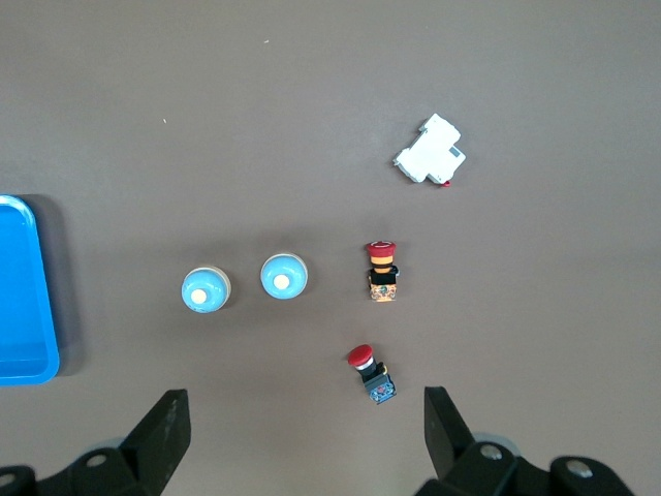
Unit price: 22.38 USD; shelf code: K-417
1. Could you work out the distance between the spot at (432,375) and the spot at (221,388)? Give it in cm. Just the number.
30.8
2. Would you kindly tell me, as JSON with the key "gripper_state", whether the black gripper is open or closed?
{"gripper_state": "open"}
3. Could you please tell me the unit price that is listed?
22.38 USD
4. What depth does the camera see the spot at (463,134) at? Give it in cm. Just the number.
52.2
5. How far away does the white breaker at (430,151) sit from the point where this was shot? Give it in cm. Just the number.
49.5
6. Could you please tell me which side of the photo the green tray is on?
The tray is blue, on the left.
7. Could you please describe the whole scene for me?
A plain grey surface is seen from above, with a few small objects spread across it: two round light blue items with white centres, two small figures with red tops, and a white device. Part of a blue tray shows at the left edge, and two black gripper fingers reach in from the bottom.
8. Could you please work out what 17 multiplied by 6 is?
102
